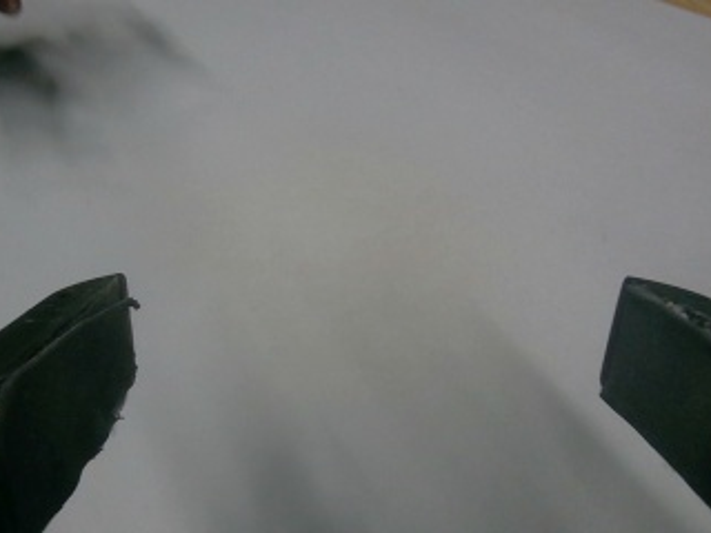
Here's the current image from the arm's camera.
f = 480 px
camera-to-point at (245, 236) distance ... 8.9 inches
the point at (429, 451) camera depth ... 6.5 inches
the point at (243, 125) range from camera ... 11.2 inches
depth reading for the point at (43, 511) ... 2.3 inches
